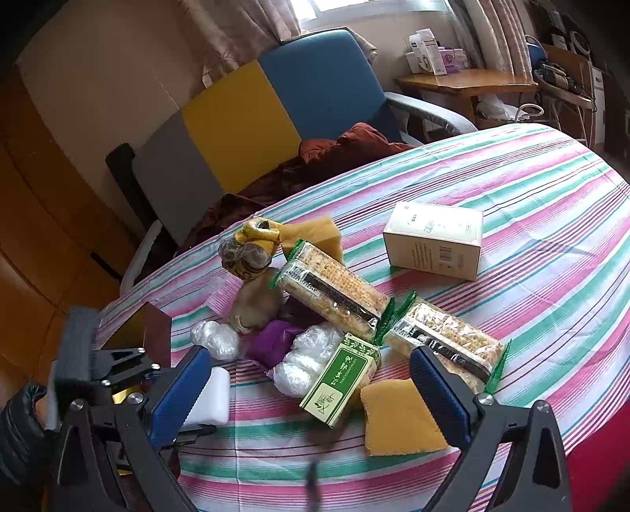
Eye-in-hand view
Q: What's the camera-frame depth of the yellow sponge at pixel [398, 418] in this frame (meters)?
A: It's about 0.134 metres away.
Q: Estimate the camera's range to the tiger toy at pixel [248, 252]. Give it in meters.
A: About 0.228 metres from the camera.
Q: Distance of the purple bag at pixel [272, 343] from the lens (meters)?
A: Somewhere near 0.224 metres.
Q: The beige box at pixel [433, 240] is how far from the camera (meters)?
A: Estimated at 0.202 metres.
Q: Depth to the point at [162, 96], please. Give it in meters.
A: It's about 0.649 metres away.
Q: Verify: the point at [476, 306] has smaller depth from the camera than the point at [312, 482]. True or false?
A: false
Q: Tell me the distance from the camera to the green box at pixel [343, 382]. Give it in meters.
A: I'd say 0.171 metres.
